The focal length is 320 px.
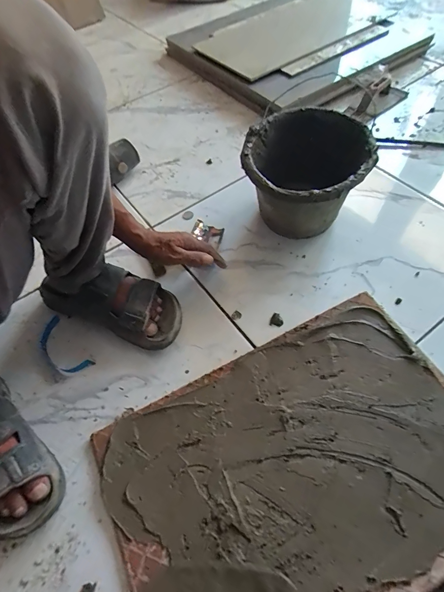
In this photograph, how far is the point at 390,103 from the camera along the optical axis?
85.3cm

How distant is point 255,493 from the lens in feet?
1.352

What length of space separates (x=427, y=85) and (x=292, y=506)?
3.677ft

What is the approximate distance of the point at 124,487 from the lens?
16.87 inches

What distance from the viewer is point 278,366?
499 mm

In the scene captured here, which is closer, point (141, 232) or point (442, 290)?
point (141, 232)

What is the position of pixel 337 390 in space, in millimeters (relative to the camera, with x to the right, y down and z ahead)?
(169, 139, 473)

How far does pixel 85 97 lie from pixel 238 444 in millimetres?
427

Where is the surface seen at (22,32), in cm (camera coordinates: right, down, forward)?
(-12.0, -15.8, 19.4)

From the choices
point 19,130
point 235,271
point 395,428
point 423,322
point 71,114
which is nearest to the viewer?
point 19,130

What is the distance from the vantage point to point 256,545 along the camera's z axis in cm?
38.5

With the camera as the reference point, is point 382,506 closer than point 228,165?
Yes

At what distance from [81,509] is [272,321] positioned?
38.2cm

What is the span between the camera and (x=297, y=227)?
1.993 feet

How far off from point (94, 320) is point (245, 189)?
406 millimetres

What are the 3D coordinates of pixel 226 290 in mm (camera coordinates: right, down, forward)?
(8, -10, 605)

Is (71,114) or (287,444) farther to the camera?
(287,444)

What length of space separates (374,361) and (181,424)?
0.997ft

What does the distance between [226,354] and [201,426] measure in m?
0.119

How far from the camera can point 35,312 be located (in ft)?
1.953

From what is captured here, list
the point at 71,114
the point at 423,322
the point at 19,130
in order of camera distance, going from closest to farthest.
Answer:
the point at 19,130 < the point at 71,114 < the point at 423,322

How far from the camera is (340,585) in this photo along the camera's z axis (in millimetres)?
360

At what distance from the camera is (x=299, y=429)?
0.449 m
